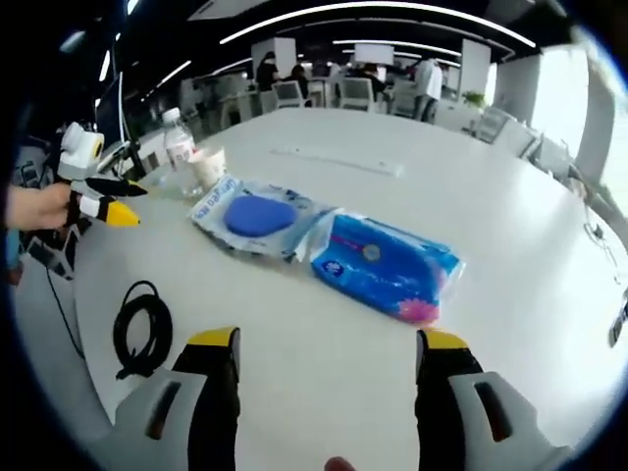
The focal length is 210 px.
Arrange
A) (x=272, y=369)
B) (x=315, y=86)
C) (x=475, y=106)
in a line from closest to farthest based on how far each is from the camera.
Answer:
(x=272, y=369) < (x=475, y=106) < (x=315, y=86)

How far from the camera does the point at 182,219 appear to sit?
0.949ft

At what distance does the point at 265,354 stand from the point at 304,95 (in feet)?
10.708

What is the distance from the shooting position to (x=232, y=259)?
226 mm

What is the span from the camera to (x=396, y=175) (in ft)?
1.168

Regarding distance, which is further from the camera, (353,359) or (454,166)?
(454,166)

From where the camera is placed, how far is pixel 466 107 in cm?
190.0

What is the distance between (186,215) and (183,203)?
0.176 ft

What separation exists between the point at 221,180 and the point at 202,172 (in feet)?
0.119

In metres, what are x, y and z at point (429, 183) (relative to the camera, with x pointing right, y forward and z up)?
(0.191, 0.339, 0.104)

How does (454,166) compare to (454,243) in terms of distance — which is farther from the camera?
(454,166)

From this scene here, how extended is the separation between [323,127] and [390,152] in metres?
0.284

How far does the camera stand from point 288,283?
202mm

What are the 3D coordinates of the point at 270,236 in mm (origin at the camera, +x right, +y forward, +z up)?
(-65, 241, 3)

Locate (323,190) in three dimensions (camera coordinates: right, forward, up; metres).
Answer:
(-0.003, 0.321, 0.077)

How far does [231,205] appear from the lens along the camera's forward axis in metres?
0.282

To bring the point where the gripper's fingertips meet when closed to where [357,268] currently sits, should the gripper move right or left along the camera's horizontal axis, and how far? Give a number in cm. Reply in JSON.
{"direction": "right", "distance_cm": 2.1}

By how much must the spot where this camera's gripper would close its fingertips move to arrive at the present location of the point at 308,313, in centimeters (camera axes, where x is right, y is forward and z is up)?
(-2.6, 5.1, -1.1)

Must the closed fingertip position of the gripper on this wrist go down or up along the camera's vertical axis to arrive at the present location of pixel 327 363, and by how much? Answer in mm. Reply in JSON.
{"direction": "down", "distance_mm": 44}

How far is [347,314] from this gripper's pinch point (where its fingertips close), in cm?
5.1

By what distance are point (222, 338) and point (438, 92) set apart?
114.94 inches

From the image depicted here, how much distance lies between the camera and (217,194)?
11.68 inches

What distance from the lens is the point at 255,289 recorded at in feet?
0.646

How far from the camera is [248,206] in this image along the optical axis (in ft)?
0.913

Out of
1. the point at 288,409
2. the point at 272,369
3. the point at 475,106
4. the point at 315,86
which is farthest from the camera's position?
the point at 315,86

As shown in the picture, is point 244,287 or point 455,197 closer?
point 244,287

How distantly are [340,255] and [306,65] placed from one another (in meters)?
3.908
